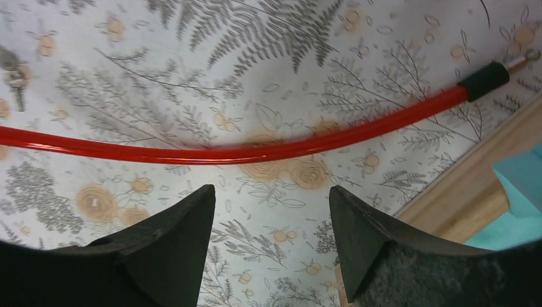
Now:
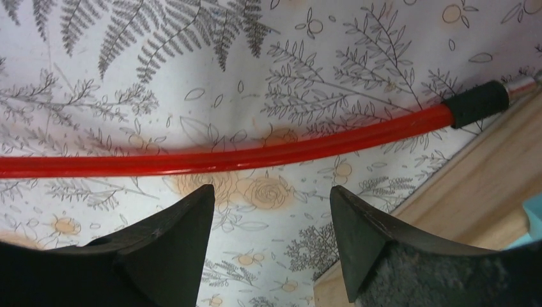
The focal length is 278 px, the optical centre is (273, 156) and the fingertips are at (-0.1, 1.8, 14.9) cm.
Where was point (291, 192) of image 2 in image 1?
[329, 176]
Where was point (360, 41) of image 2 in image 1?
[393, 63]
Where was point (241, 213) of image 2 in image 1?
[285, 190]
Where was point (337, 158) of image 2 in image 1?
[368, 149]
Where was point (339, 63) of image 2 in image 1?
[377, 77]
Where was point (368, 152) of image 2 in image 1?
[392, 147]
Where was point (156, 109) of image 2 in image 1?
[241, 95]
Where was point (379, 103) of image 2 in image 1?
[403, 108]
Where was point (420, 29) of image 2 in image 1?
[435, 60]
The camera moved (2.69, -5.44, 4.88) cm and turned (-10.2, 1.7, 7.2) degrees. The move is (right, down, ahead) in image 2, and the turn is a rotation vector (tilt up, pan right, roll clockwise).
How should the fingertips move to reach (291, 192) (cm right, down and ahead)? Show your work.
Match in image 1: (329, 176)
Lens distortion: small
Without the rotation = (329, 176) rotated by (10.2, -1.7, -7.2) degrees = (320, 120)
Shift in y = 120 - 192 = -72 px
Pixels from centre = 120 - 156 = -36 px
Depth = (focal length * move down - pixels from centre * move ahead) / shift = (278 * (-5.44) - (-36) * 4.88) / (-72) = (-1512.32 - (-175.68)) / (-72) = -1336.64 / (-72) = 18.6 cm
Right of the camera = (x - centre x) * depth / focal length = (291 - 273) * 18.6 / 278 = 1.2 cm
Down from the camera = (y - centre y) * depth / focal length = (192 - 156) * 18.6 / 278 = 2.4 cm
From the fingertips = (right, down, depth) - fingertips = (1.2, 2.4, 18.6) - (-0.1, 1.8, 14.9) = (1.3, 0.6, 3.7) cm
Would the fingertips close on that exact spot? no
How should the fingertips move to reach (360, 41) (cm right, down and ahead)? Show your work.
Match in image 1: (393, 63)
Lens distortion: small
Without the rotation = (393, 63) rotated by (10.2, -1.7, -7.2) degrees = (376, -10)
Shift in y = -10 - 41 = -51 px
Pixels from centre = -10 - 156 = -166 px
Depth = (focal length * move down - pixels from centre * move ahead) / shift = (278 * (-5.44) - (-166) * 4.88) / (-51) = (-1512.32 - (-810.08)) / (-51) = -702.24 / (-51) = 13.8 cm
Right of the camera = (x - centre x) * depth / focal length = (360 - 273) * 13.8 / 278 = 4.3 cm
Down from the camera = (y - centre y) * depth / focal length = (41 - 156) * 13.8 / 278 = -5.7 cm
From the fingertips = (right, down, depth) - fingertips = (4.3, -5.7, 13.8) - (-0.1, 1.8, 14.9) = (4.4, -7.5, -1.1) cm
Would the fingertips close on that exact spot? no
